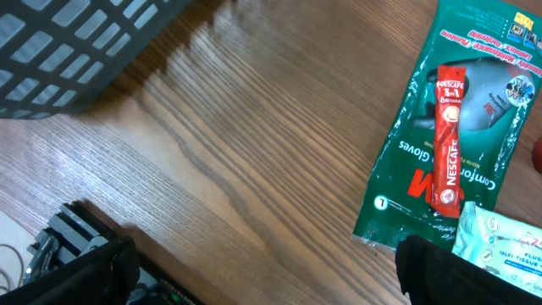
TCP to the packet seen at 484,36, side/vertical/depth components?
Right: 22.5 cm, up: 5.6 cm, forward: 24.2 cm.
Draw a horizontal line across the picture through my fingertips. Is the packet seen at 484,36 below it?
No.
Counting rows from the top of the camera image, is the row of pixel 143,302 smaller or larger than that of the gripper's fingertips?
Larger.
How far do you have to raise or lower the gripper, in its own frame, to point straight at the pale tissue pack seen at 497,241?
Down: 12.2 cm.
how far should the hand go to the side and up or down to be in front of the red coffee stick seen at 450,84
Right: 18.5 cm, up: 1.2 cm.
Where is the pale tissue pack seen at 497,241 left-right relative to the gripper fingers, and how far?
Right: 22.1 cm.
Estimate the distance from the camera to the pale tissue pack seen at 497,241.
26.5 cm.
